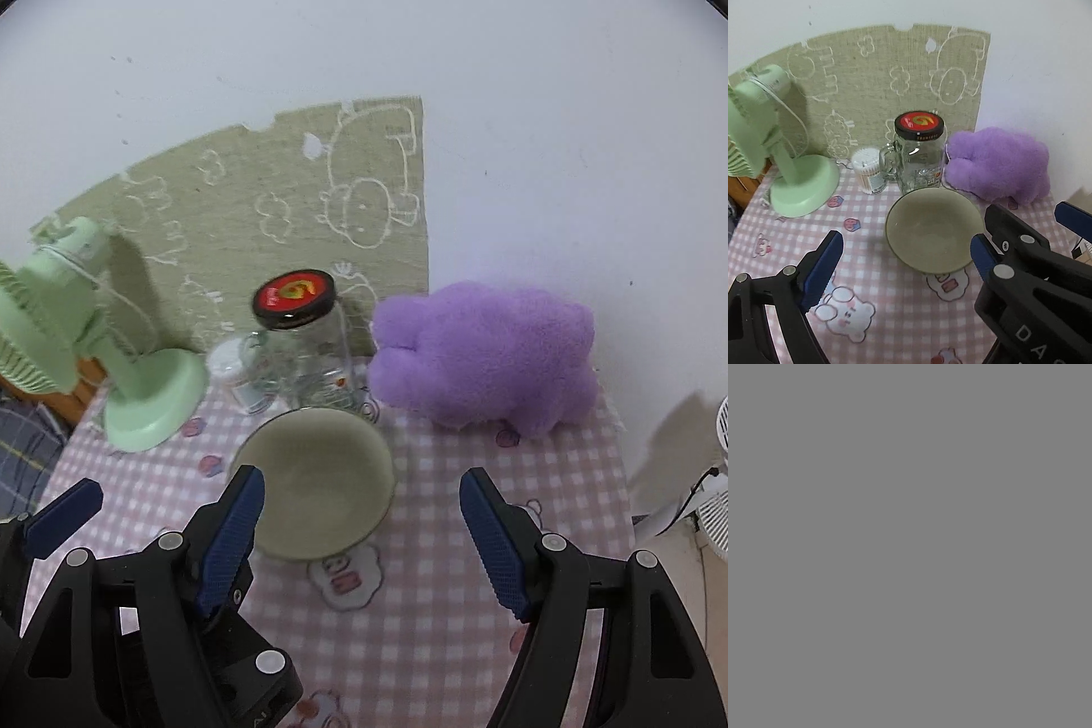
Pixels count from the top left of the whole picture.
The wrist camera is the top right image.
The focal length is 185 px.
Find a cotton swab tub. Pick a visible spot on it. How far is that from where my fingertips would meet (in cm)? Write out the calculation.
Where the fingertips would meet: at (905, 231), depth ≈ 13.1 cm
Cotton swab tub: at (868, 168), depth ≈ 30.1 cm
Ahead = object depth - fingertip depth = 30.1 - 13.1 = 17.0 cm
Right of the fingertips ≈ -6.1 cm
Down from the fingertips ≈ -5.9 cm
Straight-line distance = √(ahead² + right² + down²) = √(17.0² + (-6.1)² + (-5.9)²) = 19.0 cm
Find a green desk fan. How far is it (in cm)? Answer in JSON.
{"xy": [752, 141], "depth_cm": 16.3}
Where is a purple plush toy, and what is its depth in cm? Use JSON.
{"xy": [996, 162], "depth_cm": 28.9}
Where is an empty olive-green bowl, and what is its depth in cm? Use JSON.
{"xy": [932, 228], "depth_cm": 26.3}
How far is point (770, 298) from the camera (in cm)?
5.5
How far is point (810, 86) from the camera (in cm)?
29.4
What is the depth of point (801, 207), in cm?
31.2
